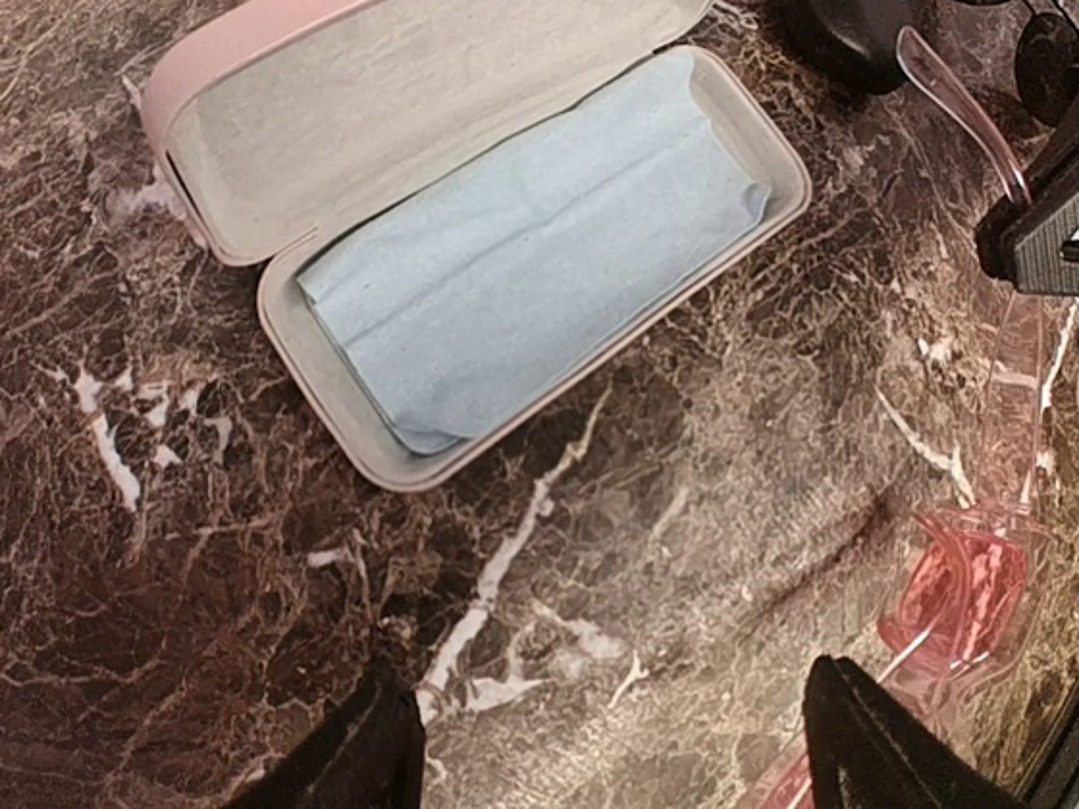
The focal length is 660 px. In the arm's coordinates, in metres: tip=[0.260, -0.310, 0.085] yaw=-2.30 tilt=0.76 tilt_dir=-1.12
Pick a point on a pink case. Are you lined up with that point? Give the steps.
Pink case: at (336, 95)
Spot straight below the gripper: (519, 632)
Error right in the image ≈ -0.054 m
Error up in the image ≈ 0.118 m
Image right, in the arm's axes = (cos(yaw), sin(yaw)) = (cos(-2.30), sin(-2.30)) = (-0.666, -0.746)
Image up, in the arm's axes = (-sin(yaw), cos(yaw)) = (0.746, -0.666)
Move = error right × image right + error up × image up = -0.054 × (-0.666, -0.746) + 0.118 × (0.746, -0.666) = (0.124, -0.038) m
Target = tip + move = (0.260, -0.310) + (0.124, -0.038) = (0.384, -0.348) m
Distance to move = √(0.124² + (-0.038)²) = 0.130 m
Lined up (within 0.02 m)? 0.130 ≥ 0.02, so no
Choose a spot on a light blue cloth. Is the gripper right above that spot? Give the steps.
Light blue cloth: at (469, 297)
Spot straight below the gripper: (519, 632)
Error right in the image ≈ -0.016 m
Error up in the image ≈ 0.087 m
Image right, in the arm's axes = (cos(yaw), sin(yaw)) = (cos(-2.30), sin(-2.30)) = (-0.666, -0.746)
Image up, in the arm's axes = (-sin(yaw), cos(yaw)) = (0.746, -0.666)
Move = error right × image right + error up × image up = -0.016 × (-0.666, -0.746) + 0.087 × (0.746, -0.666) = (0.076, -0.046) m
Target = tip + move = (0.260, -0.310) + (0.076, -0.046) = (0.336, -0.356) m
Distance to move = √(0.076² + (-0.046)²) = 0.089 m
Lined up (within 0.02 m)? 0.089 ≥ 0.02, so no
